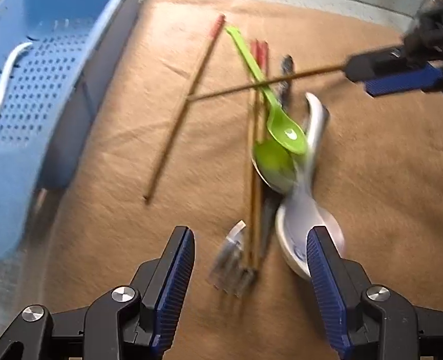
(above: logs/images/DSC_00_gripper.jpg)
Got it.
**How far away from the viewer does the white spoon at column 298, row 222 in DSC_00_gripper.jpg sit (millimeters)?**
roughly 190 mm

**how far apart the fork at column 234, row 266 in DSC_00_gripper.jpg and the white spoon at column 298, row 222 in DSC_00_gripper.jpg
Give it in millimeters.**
roughly 48 mm

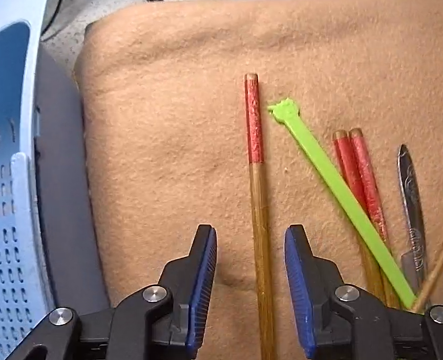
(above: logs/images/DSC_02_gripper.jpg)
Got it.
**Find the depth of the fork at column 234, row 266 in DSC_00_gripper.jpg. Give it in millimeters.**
roughly 184 mm

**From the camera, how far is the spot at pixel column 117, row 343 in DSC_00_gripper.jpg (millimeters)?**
roughly 64 mm

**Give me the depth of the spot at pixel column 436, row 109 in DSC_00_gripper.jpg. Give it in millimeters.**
roughly 269 mm

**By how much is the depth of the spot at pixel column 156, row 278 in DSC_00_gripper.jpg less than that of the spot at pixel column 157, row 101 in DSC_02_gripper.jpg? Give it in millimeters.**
66 mm

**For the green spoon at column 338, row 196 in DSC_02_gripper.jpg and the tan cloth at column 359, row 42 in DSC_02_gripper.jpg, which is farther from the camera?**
the tan cloth

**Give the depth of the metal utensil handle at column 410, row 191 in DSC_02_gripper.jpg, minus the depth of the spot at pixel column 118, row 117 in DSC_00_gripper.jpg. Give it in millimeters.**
-94 mm

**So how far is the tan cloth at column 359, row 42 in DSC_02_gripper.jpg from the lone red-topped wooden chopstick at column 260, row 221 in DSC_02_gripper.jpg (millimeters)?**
roughly 118 mm

